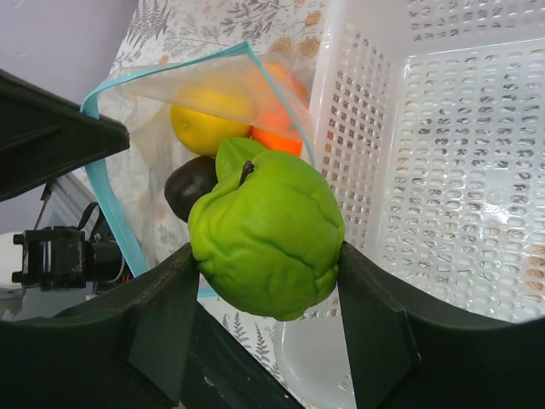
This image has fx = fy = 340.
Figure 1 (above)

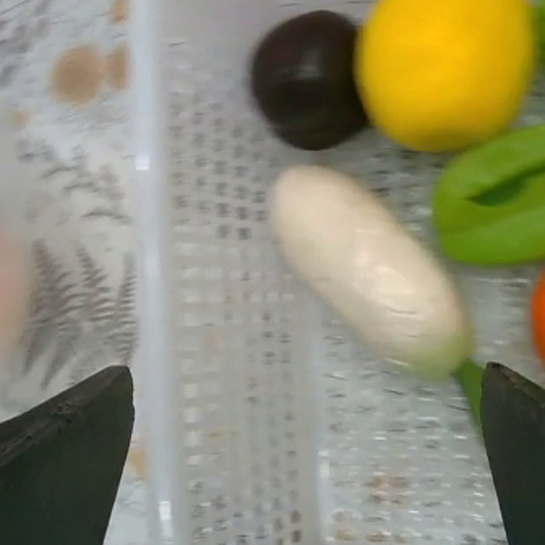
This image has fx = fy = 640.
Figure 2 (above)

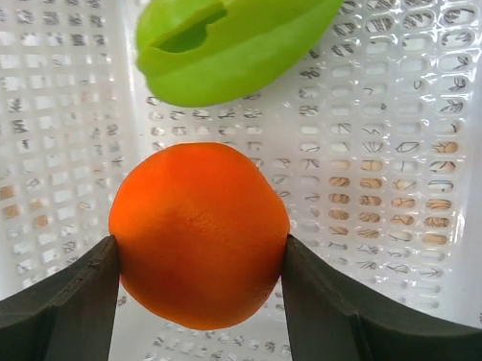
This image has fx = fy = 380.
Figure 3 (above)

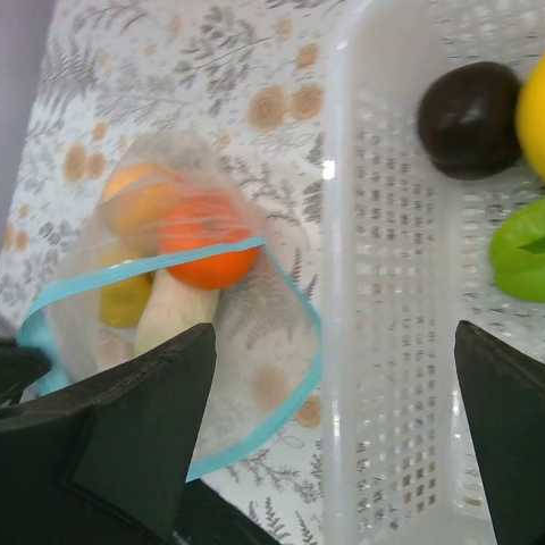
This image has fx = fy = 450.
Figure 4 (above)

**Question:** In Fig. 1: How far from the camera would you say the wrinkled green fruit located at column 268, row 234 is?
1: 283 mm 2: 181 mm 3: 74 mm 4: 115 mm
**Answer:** 4

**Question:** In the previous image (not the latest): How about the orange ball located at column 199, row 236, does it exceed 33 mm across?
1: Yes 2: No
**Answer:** 1

